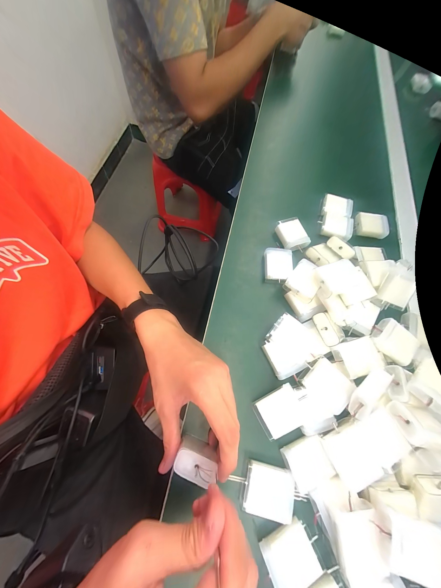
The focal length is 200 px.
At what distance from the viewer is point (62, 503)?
0.294 meters

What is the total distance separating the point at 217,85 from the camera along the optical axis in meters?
0.476

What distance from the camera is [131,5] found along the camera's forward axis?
484 millimetres

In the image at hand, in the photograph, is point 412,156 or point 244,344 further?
point 412,156

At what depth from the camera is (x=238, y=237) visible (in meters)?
0.329

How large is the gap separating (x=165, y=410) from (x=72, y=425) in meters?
0.187

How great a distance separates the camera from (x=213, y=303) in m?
0.290

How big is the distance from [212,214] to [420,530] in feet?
3.794

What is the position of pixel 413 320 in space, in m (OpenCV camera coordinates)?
(0.280, 0.038, 0.288)

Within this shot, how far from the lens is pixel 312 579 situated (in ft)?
0.612

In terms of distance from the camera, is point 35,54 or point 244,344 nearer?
point 244,344

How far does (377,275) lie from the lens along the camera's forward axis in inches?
11.19

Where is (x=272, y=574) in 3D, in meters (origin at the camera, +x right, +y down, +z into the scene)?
(0.049, 0.262, 0.186)

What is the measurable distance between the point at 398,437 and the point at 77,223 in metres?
0.496

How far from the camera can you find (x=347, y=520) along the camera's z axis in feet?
0.617

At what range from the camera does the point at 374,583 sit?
186 millimetres

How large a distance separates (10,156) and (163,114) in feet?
2.111

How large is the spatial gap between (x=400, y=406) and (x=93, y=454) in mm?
465

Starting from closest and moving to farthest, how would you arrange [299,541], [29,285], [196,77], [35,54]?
[299,541]
[29,285]
[196,77]
[35,54]

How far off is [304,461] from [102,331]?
0.377 metres

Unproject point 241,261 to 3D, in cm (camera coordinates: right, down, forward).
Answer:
(3.3, -5.2, 31.6)

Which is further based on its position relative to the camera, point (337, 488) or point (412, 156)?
point (412, 156)

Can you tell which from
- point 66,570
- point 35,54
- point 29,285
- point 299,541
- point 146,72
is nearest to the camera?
point 66,570
